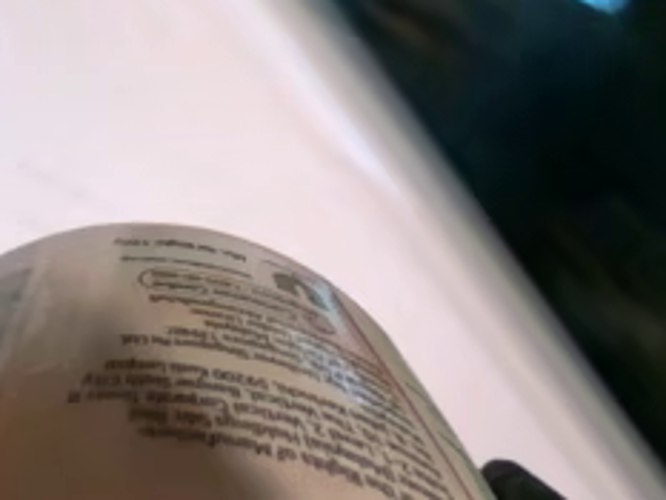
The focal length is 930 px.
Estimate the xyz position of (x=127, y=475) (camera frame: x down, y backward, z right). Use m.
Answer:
(0.015, -0.063, -0.014)

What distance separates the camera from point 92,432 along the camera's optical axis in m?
0.067

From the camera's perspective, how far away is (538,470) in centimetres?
65.8

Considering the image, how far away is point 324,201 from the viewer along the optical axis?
0.610 meters

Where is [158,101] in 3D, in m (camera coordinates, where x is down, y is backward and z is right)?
(-0.098, -0.601, -0.115)

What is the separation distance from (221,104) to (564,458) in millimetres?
316

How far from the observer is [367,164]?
596mm

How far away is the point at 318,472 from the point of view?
2.75 inches

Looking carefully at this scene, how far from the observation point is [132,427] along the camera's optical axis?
0.068 meters

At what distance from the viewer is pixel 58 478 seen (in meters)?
0.062

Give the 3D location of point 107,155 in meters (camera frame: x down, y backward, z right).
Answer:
(-0.065, -0.623, -0.155)

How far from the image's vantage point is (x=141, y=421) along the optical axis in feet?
0.227

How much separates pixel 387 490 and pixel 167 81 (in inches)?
21.62

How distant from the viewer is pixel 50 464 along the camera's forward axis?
64mm
